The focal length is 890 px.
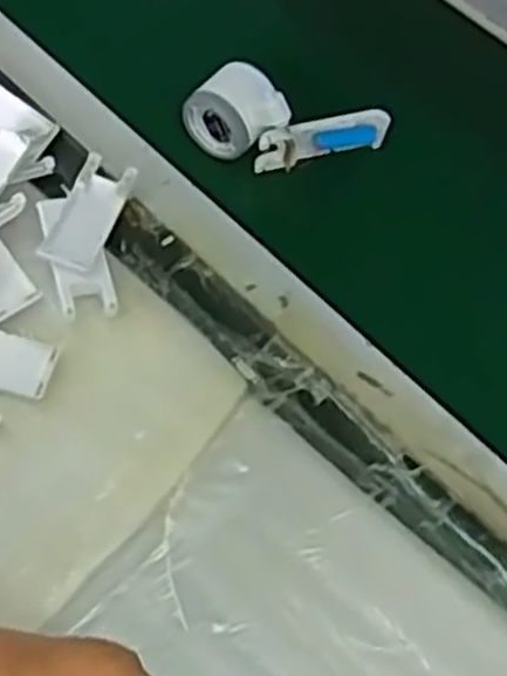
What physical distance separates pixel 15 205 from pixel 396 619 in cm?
37.1

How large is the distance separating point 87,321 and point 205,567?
180 millimetres

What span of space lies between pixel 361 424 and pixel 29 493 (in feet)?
0.73

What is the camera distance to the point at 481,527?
1.959ft

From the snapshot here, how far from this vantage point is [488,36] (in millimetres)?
764

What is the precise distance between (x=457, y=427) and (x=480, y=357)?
17.8 cm

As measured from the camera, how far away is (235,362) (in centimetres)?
61.9

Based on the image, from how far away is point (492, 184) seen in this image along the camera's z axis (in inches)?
30.55

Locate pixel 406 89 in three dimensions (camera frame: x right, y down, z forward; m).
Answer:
(0.134, -0.219, 0.784)

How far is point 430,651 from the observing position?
21.97 inches

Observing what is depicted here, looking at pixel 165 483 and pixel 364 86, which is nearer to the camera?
pixel 165 483

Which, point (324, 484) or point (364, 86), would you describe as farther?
point (364, 86)

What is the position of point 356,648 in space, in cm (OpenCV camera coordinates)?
(6.0, 18.5, 55.8)

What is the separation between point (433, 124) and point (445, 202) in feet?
0.22

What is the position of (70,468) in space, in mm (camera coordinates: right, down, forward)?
(-118, 83, 572)

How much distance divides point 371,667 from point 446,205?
0.40 meters

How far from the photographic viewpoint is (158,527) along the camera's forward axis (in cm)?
57.1

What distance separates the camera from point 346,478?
0.60 m

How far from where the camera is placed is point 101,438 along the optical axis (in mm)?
581

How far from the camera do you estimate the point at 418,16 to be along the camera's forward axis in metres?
0.79

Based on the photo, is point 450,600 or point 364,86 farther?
point 364,86
